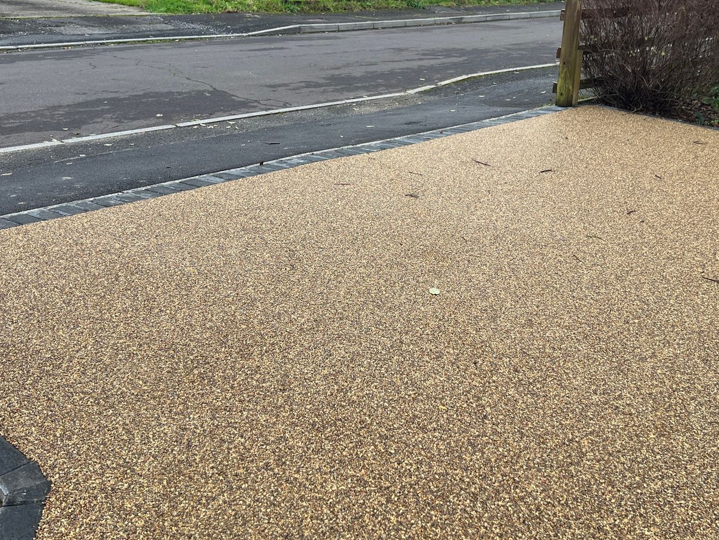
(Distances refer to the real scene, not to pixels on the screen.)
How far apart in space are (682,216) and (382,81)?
280 inches

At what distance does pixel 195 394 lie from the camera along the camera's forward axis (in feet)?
11.4

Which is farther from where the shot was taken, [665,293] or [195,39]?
[195,39]

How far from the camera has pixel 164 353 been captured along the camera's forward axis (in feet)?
12.5

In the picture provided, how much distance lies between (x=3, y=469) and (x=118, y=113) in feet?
23.8

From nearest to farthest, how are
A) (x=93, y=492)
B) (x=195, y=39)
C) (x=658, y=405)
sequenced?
(x=93, y=492), (x=658, y=405), (x=195, y=39)

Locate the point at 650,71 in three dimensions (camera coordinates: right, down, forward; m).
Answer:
(3.25, -2.22, 8.97)

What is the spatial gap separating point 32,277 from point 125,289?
60 centimetres

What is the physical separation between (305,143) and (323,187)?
6.01ft

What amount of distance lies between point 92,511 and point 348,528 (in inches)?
33.7

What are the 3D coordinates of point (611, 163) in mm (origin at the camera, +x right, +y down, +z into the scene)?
(2253, -949, 7226)

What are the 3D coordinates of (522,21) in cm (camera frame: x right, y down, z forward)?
(459, -696, 2265)

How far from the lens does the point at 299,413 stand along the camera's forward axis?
335 cm

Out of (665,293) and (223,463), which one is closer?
(223,463)

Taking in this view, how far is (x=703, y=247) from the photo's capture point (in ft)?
17.3

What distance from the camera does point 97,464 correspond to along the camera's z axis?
3.03m

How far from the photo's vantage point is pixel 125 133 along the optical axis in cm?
865

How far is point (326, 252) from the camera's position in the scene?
16.7 ft

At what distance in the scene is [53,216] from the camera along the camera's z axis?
19.1ft

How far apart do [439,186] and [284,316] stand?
8.68 feet

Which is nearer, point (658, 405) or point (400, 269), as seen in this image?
point (658, 405)

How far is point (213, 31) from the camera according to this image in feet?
56.6

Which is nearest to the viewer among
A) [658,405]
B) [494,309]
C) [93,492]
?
[93,492]
